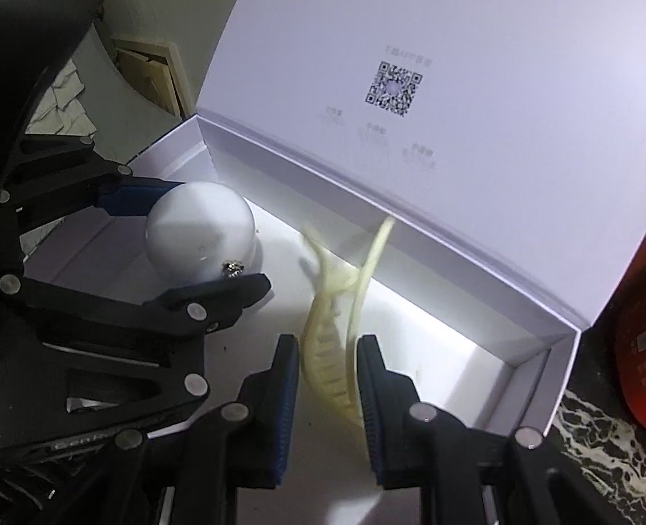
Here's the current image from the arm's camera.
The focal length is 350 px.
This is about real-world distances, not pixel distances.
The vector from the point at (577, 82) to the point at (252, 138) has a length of 15 cm.
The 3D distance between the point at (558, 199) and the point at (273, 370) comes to 11 cm.
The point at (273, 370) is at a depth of 10 cm.
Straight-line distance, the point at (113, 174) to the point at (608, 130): 19 cm.
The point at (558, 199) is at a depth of 10 cm.
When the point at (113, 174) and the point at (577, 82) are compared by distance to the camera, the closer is the point at (577, 82).
